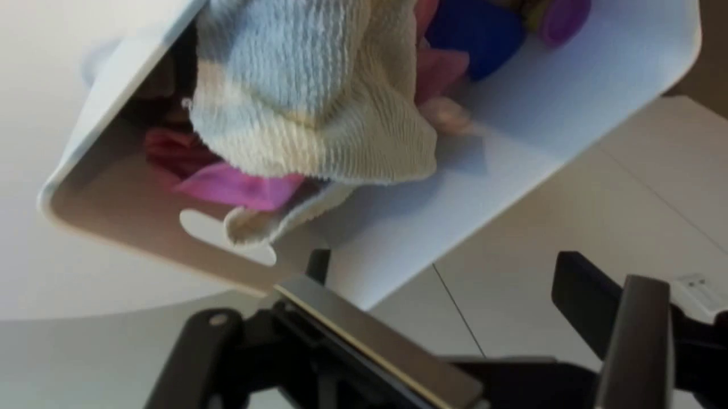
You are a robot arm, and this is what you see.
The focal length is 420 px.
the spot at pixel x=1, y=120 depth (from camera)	0.337 meters
